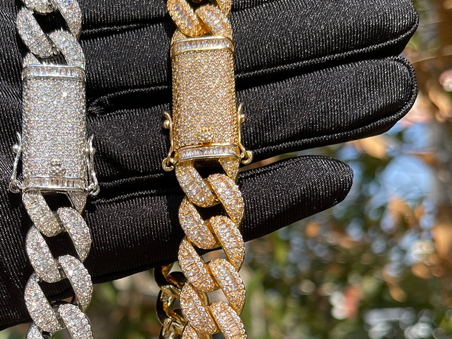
(1) Is the iced out clasp at (53, 134) small enough across to fit a 40 mm opening? Return JSON.
Solution: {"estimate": true}
(2) Find the true width of the gold box clasp at (203, 103). [mm] Return JSON.
Solution: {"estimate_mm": 19}
(3) How long is the iced out clasp at (53, 134) in reality? [mm] Return JSON.
Solution: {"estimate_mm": 38}
